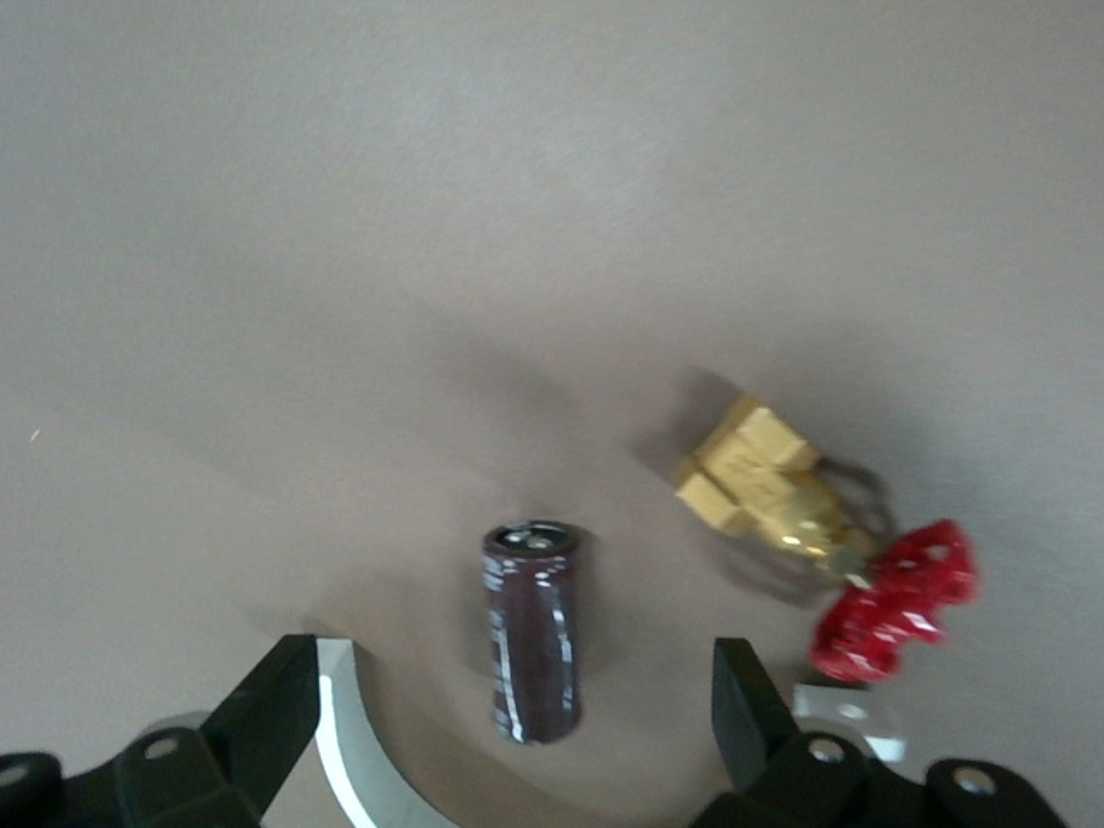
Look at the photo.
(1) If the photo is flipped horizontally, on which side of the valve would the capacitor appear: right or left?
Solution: Right.
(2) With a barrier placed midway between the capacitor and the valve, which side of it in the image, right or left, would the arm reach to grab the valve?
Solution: Right.
